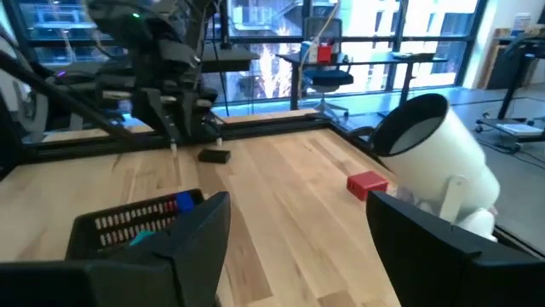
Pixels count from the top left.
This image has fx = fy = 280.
hmm, the red charger block at column 364, row 182... left of my hand or right?

right

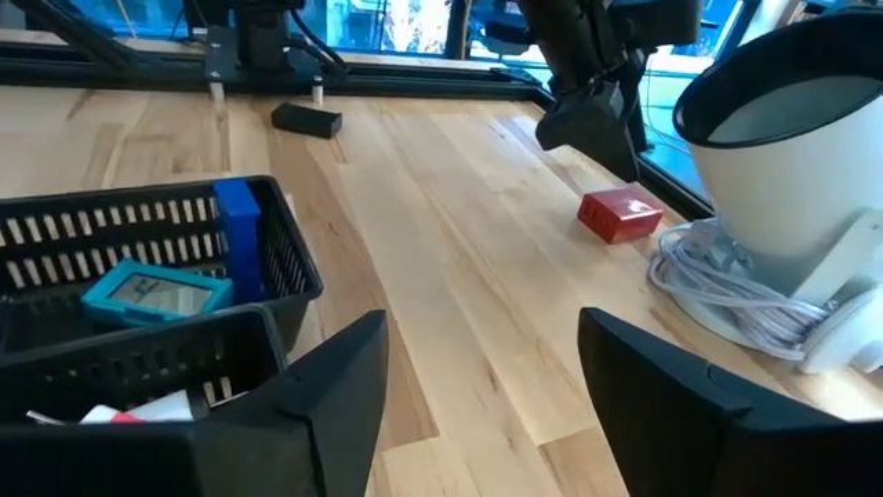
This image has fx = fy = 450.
hmm, the red charger... left of my hand or right?

right

